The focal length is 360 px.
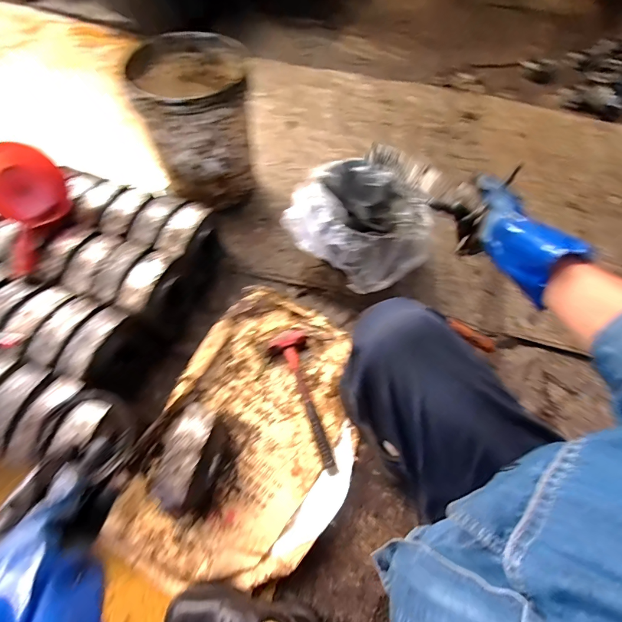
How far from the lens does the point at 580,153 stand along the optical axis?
1.089 meters

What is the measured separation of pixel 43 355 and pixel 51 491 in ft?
1.572

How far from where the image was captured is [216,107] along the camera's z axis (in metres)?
0.800

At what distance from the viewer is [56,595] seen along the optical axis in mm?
271

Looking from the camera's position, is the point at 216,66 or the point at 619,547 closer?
the point at 619,547

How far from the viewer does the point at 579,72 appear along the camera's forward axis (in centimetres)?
116.0

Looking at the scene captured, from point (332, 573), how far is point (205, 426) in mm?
386

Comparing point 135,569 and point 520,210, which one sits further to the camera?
point 135,569

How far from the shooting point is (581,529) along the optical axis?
215mm

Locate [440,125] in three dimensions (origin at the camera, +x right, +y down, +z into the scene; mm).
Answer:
(442, -631, 1215)

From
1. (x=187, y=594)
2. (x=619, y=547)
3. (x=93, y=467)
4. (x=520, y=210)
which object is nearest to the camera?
(x=619, y=547)

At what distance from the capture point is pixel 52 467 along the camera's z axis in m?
0.348

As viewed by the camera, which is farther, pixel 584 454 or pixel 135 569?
pixel 135 569

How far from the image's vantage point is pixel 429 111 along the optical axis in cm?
123.9

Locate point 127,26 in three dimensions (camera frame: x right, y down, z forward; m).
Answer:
(-0.748, -1.158, 1.450)

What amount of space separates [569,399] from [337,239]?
0.649m

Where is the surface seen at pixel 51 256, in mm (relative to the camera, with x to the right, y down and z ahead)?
(-575, -121, 788)

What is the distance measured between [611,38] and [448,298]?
3.637 feet

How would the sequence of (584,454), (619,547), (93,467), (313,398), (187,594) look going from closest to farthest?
1. (619,547)
2. (584,454)
3. (93,467)
4. (187,594)
5. (313,398)

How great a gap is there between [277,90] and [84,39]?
812mm

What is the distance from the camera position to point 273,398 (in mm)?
833

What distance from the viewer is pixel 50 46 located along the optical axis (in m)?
1.411

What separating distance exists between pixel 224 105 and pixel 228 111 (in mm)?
15
